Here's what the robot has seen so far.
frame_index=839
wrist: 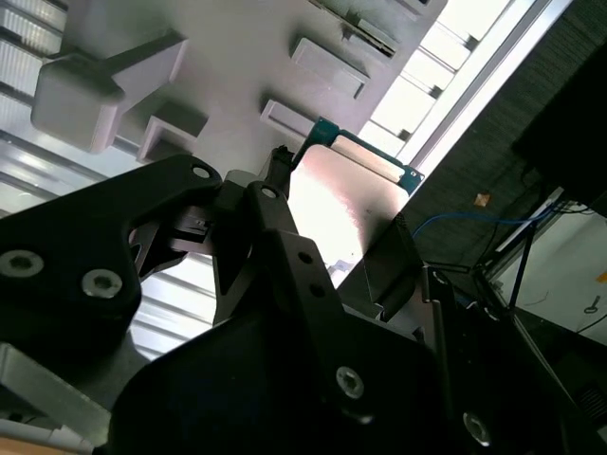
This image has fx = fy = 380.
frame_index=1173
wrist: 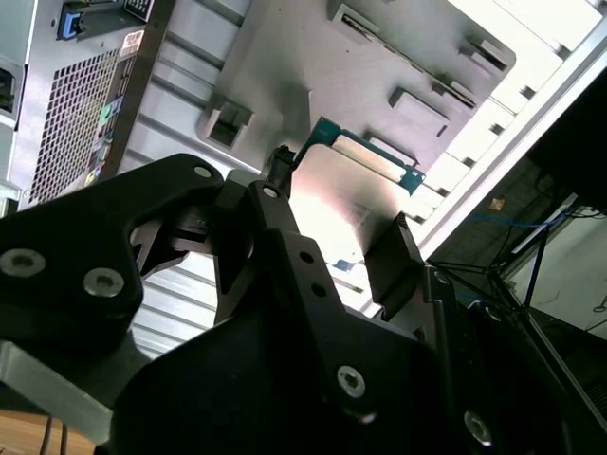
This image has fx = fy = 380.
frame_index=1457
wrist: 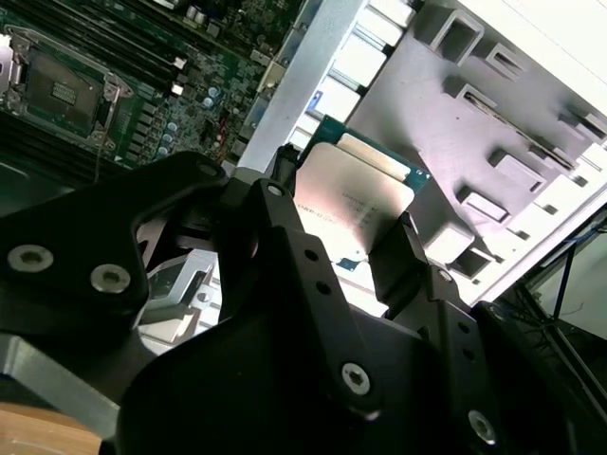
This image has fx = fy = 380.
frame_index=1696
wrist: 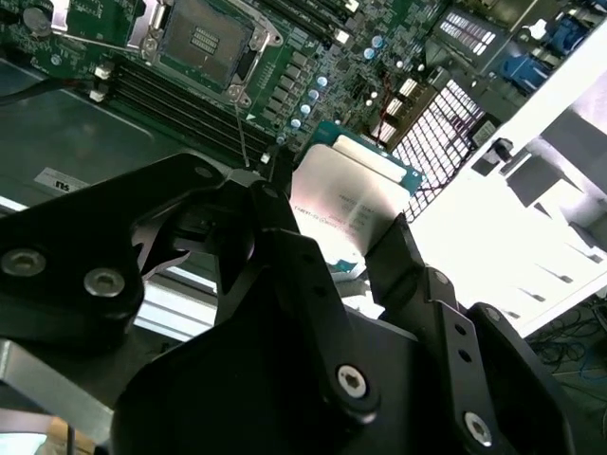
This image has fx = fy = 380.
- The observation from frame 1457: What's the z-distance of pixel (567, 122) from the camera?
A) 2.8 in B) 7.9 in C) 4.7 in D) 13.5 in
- D
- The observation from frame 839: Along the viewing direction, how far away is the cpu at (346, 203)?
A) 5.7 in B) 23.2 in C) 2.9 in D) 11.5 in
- A
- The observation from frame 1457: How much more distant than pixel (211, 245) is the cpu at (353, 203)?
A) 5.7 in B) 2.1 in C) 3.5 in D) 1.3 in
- D
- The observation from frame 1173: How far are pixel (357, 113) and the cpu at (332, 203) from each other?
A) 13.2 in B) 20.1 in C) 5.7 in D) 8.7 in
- D
